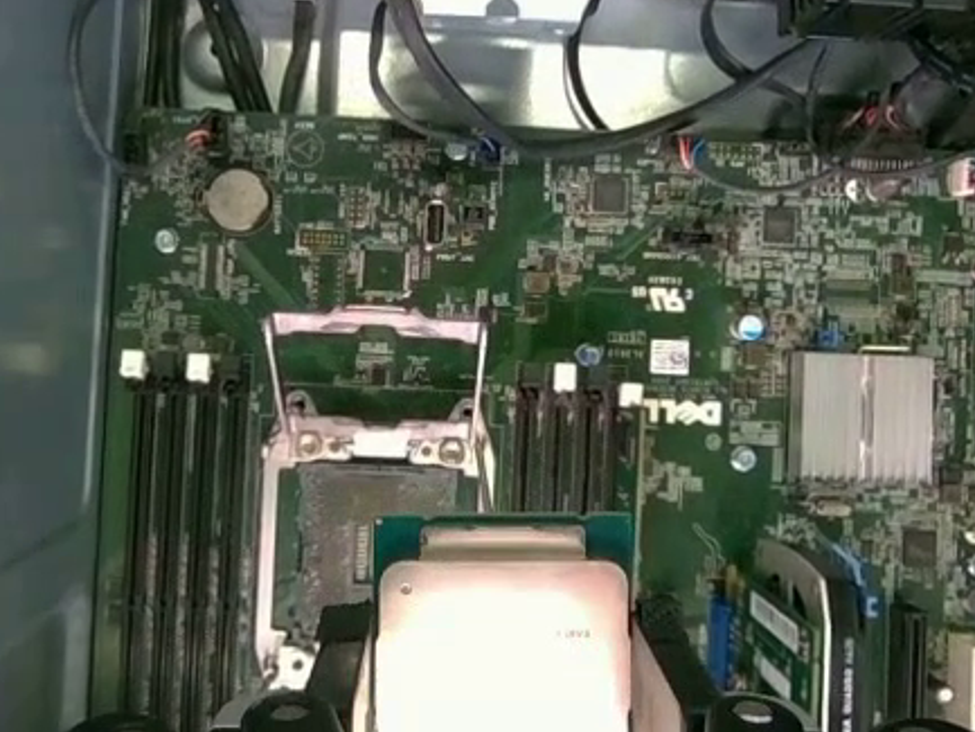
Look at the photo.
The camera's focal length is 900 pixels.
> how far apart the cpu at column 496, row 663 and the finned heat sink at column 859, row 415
19 centimeters
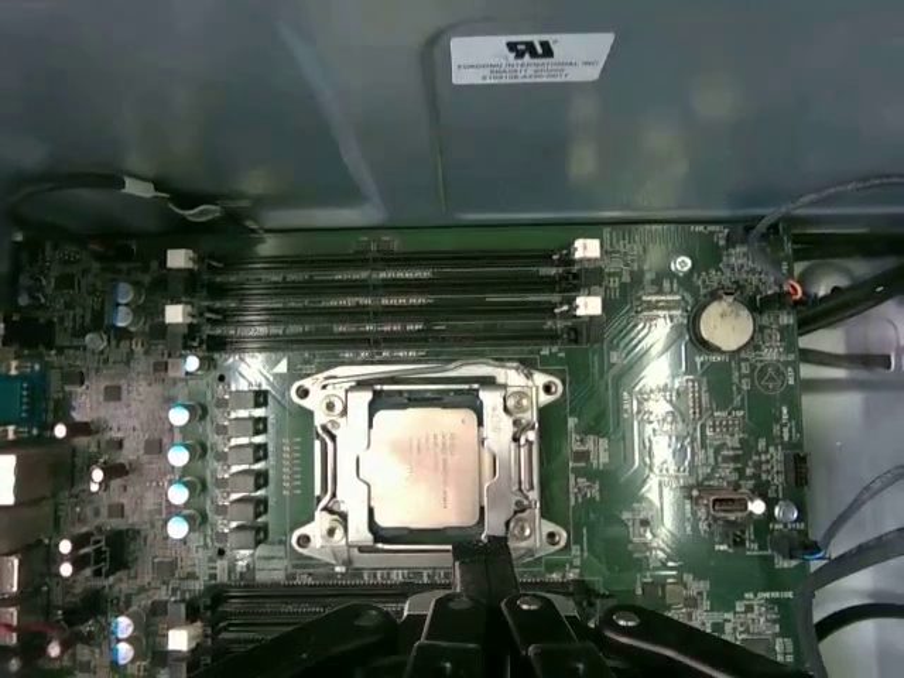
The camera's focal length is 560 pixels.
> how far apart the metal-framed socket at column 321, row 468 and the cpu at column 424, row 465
4 centimeters
